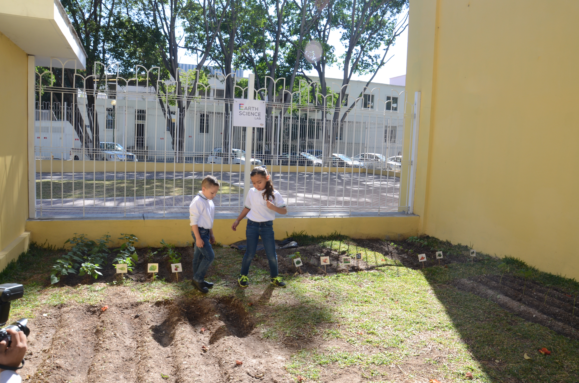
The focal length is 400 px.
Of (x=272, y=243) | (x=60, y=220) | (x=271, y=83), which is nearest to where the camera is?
(x=272, y=243)

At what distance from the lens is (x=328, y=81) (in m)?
31.4

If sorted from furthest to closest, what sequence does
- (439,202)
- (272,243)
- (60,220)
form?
1. (439,202)
2. (60,220)
3. (272,243)

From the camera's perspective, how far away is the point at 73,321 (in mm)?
3531

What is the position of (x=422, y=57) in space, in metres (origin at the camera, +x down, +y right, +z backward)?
(-2.47, 2.45, -7.27)

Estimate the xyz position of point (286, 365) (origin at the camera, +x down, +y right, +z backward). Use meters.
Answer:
(1.29, -0.02, -2.94)

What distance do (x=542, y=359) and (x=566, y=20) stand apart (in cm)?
402

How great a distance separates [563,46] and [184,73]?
12771 millimetres

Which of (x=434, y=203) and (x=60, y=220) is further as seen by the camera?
(x=434, y=203)

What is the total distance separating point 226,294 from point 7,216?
9.26 ft

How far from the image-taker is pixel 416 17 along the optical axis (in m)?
7.59

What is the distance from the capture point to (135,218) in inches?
229

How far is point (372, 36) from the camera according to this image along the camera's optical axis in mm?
21812

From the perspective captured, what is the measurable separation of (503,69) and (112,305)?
5830 millimetres

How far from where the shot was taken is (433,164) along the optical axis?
7.03 m

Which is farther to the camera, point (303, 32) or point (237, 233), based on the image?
point (303, 32)

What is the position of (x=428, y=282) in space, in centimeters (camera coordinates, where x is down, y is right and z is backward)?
(114, 175, -497)

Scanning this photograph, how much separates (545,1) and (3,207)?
711 centimetres

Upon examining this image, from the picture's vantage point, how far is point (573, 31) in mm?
4699

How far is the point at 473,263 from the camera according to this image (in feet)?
18.5

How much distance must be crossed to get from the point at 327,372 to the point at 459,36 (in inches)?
230

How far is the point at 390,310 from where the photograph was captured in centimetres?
404

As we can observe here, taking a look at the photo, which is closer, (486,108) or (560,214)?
(560,214)
